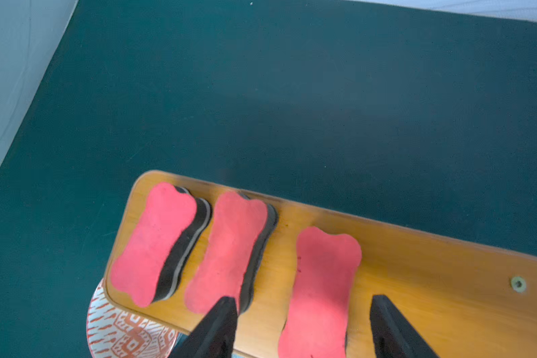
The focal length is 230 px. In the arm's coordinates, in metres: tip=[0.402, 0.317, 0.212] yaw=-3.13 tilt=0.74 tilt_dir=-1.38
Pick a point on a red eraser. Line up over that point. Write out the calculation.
Red eraser: at (312, 340)
Going straight down, the gripper lands at: (312, 299)
Error right in the picture ~ -0.001 m
Error up in the picture ~ -0.019 m
Picture right, in the arm's axes = (cos(yaw), sin(yaw)) = (cos(-3.13), sin(-3.13)) = (-1.000, -0.012)
Picture up, in the arm's axes = (-sin(yaw), cos(yaw)) = (0.012, -1.000)
Move = error right * picture right + error up * picture up = -0.001 * (-1.000, -0.012) + (-0.019) * (0.012, -1.000) = (0.001, 0.019) m
Target = tip + move = (0.402, 0.317) + (0.001, 0.019) = (0.403, 0.336) m
Distance to move = sqrt(0.001**2 + 0.019**2) = 0.019 m
Lined up before moving (within 0.02 m)? 0.019 < 0.02, so yes
